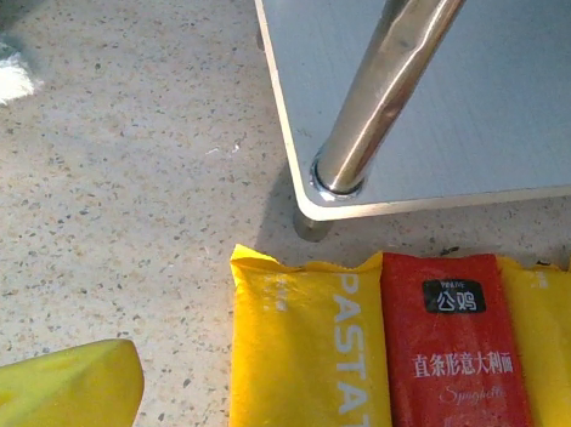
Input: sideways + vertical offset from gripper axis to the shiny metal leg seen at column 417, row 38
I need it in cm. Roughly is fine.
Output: 2 cm to the right, then 5 cm up.
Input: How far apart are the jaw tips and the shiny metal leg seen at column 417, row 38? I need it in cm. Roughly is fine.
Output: 11 cm.
